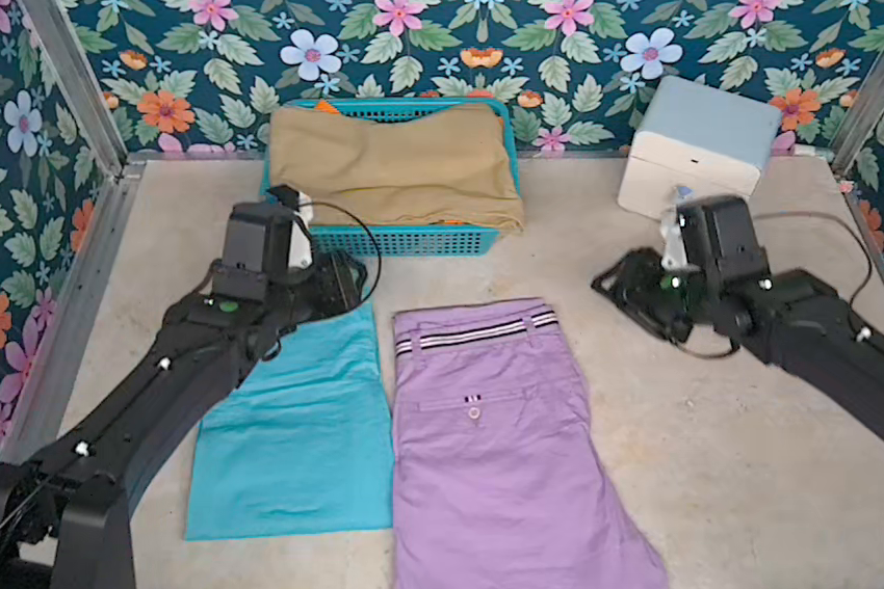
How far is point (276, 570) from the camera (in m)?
0.84
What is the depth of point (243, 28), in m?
1.09
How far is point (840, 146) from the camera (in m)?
1.23
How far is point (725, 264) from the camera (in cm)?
69.2
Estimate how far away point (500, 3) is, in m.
1.06
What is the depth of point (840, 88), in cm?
116.8
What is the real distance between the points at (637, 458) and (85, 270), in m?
0.83
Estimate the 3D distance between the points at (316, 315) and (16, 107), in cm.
55.8
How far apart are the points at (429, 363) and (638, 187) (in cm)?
40.3
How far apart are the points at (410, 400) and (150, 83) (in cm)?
63.5
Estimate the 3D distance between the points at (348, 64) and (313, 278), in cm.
46.5
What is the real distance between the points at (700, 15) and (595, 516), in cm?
68.9
